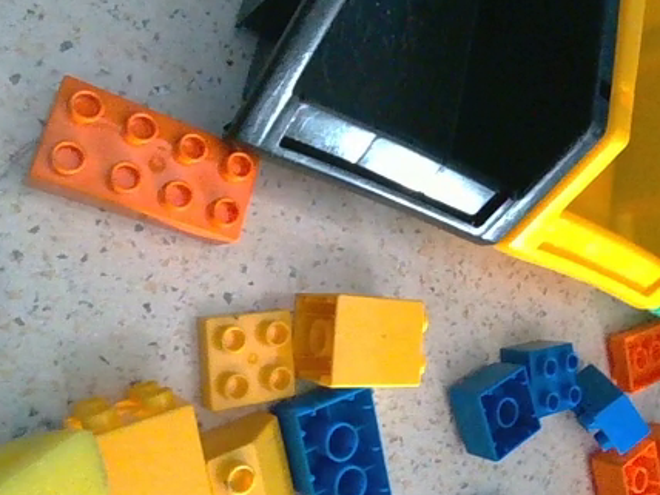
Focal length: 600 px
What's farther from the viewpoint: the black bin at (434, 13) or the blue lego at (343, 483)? Farther: the black bin
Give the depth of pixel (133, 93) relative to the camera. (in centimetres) Approximately 20.7cm.
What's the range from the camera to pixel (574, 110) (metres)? It's roughly 0.217m from the lens.
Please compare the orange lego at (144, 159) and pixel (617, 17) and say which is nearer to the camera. The nearer one is the orange lego at (144, 159).
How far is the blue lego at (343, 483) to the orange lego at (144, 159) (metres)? Estimated: 0.132m.
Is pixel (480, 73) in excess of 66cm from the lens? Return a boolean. False
